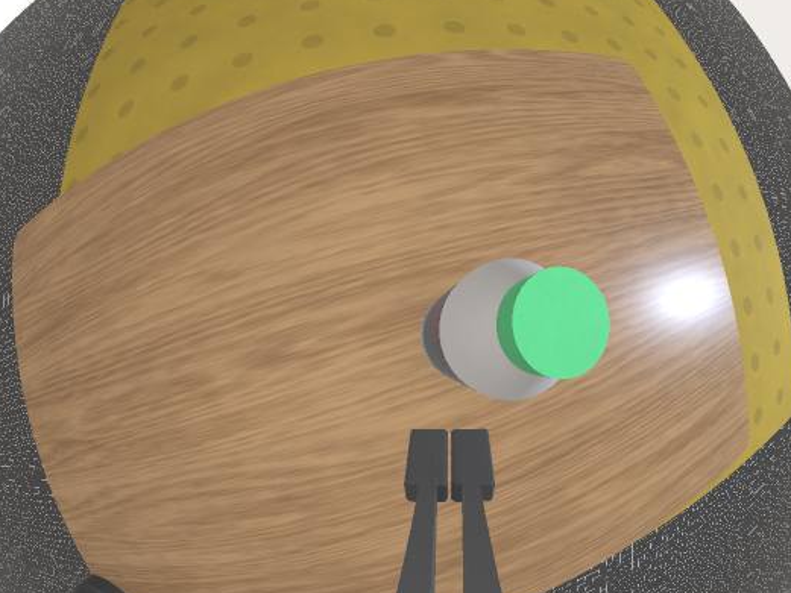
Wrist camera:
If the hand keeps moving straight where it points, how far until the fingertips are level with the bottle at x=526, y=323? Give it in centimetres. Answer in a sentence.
Ignoring sideways offset, the bottle at x=526, y=323 is ahead of the fingertips along the gripper's axis by 1 cm.
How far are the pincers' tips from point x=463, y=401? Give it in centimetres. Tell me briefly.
Point x=463, y=401 lies roughly 11 cm from the fingertips.
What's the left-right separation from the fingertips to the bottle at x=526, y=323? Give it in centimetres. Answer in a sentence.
Taken left-right from the claw, the bottle at x=526, y=323 is located 2 cm to the right.
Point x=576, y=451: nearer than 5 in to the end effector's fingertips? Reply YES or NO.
NO
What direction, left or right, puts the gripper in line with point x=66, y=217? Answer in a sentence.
To bring the tool in line with point x=66, y=217, nudge it left.
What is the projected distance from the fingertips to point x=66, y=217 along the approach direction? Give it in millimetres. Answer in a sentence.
Looking down the gripper's axis, the fingertips are behind point x=66, y=217 by 108 mm.
